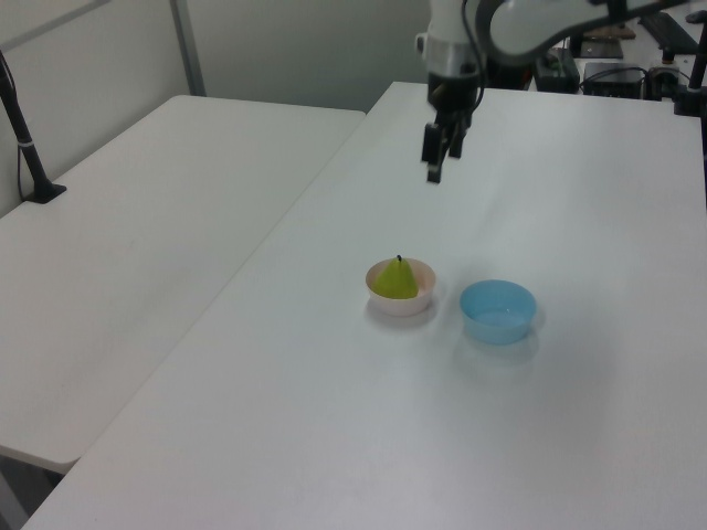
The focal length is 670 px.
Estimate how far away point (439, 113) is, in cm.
99.6
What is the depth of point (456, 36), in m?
0.916
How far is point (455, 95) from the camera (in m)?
0.972
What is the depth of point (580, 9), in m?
0.784
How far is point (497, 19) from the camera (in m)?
0.805
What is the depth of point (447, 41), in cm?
93.0
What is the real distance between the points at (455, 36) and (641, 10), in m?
0.238
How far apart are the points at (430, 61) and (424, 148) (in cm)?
12.4
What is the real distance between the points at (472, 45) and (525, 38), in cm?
12.9
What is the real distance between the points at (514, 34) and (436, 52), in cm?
15.7
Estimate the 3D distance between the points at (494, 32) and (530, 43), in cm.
4.6
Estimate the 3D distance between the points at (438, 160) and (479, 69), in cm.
14.2
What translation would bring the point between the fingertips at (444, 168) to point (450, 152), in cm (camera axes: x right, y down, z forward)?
1.3, -3.0, 3.0
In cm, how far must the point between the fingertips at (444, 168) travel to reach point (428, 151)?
7.3
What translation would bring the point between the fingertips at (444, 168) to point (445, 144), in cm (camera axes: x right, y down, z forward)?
-0.8, -2.6, -7.2
